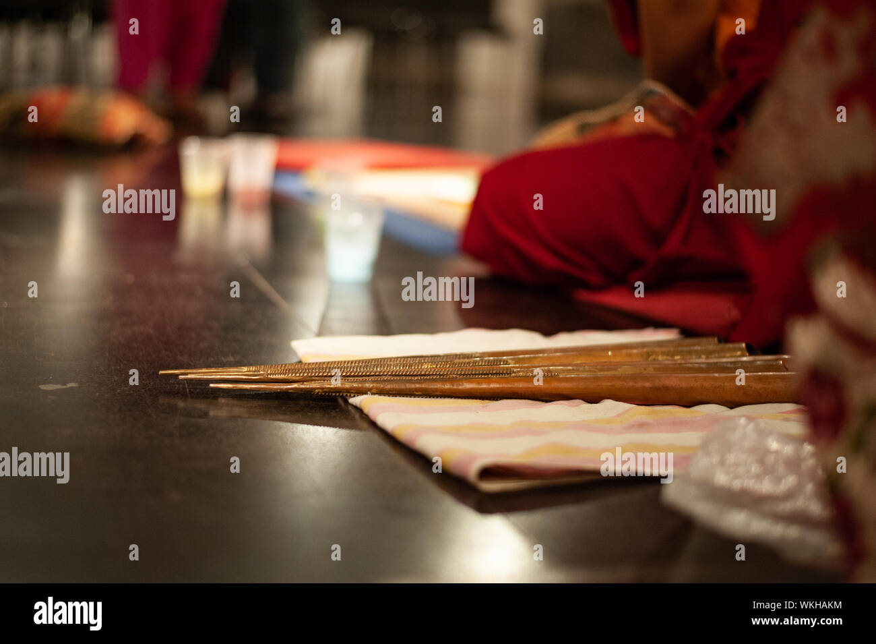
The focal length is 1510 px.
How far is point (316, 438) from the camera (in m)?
1.129
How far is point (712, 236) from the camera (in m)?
1.497
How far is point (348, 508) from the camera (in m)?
1.035
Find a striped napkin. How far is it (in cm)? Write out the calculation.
Pixel: (531, 423)
Edges: (303, 360), (804, 433)
Apparent size = √((804 - 303)² + (433 - 360)²) = 506 px
Physical size ≈ 38.3 cm
Distance = focal length · physical size / apparent size = 1510 · 38.3 / 506 = 114.3 cm
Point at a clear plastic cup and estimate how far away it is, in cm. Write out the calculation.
Pixel: (352, 239)
Edges: (349, 281), (356, 199)
Apparent size = √((356 - 349)² + (281 - 199)²) = 82 px
Physical size ≈ 8.8 cm
Distance = focal length · physical size / apparent size = 1510 · 8.8 / 82 = 162.0 cm
